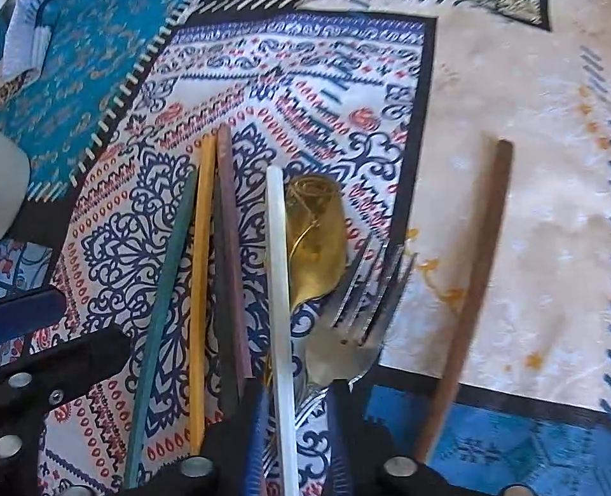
### Of the spot at x=338, y=256 and the spot at x=2, y=221, which lies nearer to the camera?
1) the spot at x=2, y=221 2) the spot at x=338, y=256
2

### Which object has the greater depth, the spot at x=349, y=162 or the spot at x=407, y=40?
1) the spot at x=349, y=162 2) the spot at x=407, y=40
2

### Of the spot at x=96, y=18 and the spot at x=213, y=261, which has the smaller depth?
1) the spot at x=96, y=18 2) the spot at x=213, y=261
2

### i need the depth for the spot at x=353, y=388
1) 403 millimetres 2) 231 millimetres 3) 132 millimetres 4) 76 millimetres
3

